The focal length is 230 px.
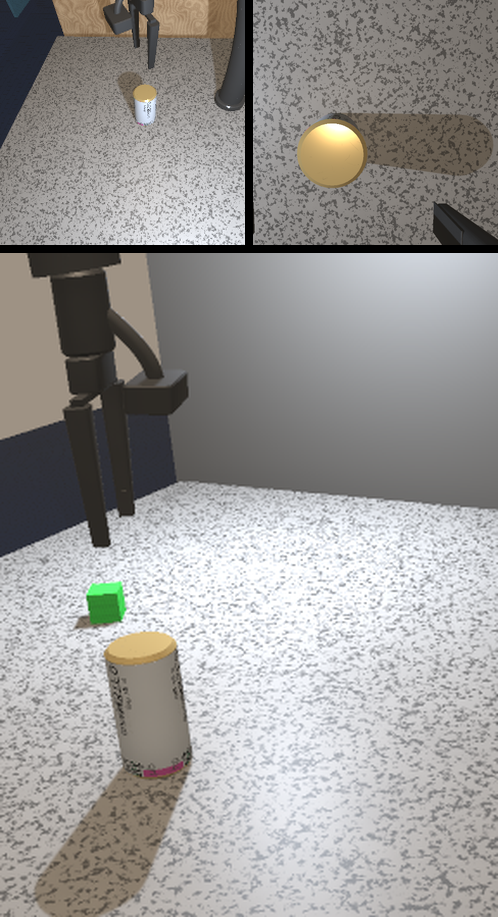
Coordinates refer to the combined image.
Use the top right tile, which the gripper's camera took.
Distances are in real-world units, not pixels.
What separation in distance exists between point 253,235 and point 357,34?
33.1cm

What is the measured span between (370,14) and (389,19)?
28 mm

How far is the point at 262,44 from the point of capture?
12.06 inches

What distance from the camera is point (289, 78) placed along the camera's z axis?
1.035 feet

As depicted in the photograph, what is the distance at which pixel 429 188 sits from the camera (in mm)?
358

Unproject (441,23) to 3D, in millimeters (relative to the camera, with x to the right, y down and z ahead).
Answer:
(89, -137, 338)

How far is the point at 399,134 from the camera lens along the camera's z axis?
13.56 inches

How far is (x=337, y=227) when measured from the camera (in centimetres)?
34.4

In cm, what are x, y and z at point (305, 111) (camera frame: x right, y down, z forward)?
(-9.9, -1.5, 32.3)

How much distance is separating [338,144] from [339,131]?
1.1 centimetres

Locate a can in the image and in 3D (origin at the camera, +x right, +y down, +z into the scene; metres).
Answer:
[332,151], at (-0.040, 0.027, 0.211)

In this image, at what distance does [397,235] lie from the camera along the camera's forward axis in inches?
14.08

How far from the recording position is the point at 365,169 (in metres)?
0.342

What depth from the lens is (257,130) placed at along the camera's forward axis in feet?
1.034

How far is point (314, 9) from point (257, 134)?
0.631ft
